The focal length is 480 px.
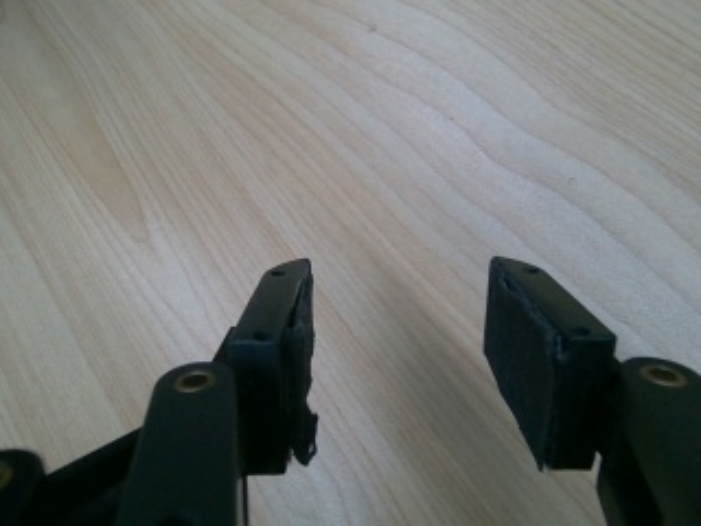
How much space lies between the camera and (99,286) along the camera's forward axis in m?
0.165

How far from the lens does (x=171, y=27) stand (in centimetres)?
19.2

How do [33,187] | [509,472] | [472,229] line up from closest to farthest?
[509,472]
[472,229]
[33,187]

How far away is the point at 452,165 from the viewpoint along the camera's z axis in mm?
154

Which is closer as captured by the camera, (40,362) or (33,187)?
(40,362)

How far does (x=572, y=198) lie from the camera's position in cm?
14.3

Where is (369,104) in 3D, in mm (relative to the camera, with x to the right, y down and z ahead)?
(7, -55, 166)

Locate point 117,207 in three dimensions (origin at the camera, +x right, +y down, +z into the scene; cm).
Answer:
(-8.4, -2.0, 17.2)

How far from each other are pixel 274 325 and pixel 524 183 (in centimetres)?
10.3

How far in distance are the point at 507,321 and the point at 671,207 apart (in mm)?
85

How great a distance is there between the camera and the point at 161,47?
190 millimetres

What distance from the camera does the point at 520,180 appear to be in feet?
0.486

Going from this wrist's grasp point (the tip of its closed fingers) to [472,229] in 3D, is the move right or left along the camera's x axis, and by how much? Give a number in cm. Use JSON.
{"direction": "right", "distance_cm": 2.6}

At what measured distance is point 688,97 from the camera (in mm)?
145

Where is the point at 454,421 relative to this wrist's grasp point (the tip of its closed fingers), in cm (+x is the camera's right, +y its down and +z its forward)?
(1.8, 3.6, 2.0)

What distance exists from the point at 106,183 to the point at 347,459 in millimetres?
130

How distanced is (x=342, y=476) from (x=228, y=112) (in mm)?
130

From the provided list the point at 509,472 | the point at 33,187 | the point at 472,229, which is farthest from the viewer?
the point at 33,187

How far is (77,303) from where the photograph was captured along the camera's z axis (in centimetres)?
16.4

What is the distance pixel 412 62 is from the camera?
167 millimetres

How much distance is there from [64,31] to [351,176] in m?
0.147

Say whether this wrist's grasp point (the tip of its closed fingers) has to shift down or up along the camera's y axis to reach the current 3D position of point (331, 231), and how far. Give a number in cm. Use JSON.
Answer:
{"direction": "up", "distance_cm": 1.9}

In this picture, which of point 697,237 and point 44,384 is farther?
point 44,384

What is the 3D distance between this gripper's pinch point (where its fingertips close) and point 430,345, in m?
0.034

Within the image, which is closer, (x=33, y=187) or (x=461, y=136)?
(x=461, y=136)

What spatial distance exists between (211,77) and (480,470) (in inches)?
6.42

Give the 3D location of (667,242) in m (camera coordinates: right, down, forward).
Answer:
(0.092, -0.006, 0.135)
